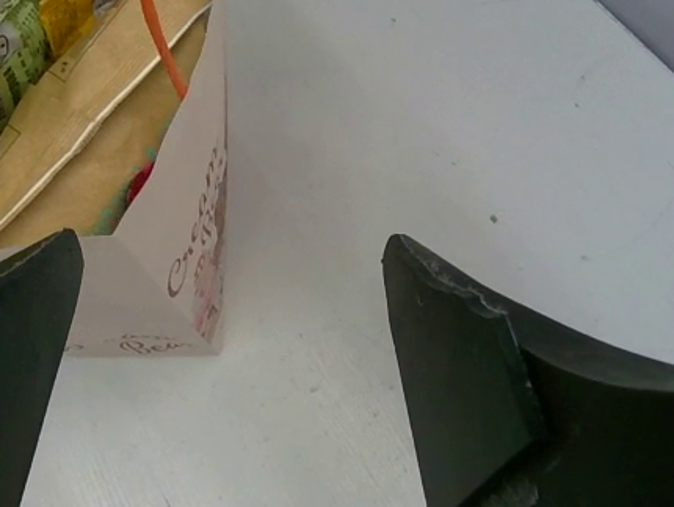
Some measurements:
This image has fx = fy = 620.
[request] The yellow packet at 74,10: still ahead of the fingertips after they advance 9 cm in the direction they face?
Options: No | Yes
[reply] Yes
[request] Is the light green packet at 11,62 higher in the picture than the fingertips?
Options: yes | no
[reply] yes
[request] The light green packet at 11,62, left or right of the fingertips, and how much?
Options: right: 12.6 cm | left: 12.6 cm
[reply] left: 12.6 cm
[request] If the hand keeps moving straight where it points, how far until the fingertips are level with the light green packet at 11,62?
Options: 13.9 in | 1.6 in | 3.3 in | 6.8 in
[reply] 6.8 in
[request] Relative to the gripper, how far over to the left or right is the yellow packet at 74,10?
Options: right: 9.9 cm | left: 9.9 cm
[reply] left: 9.9 cm
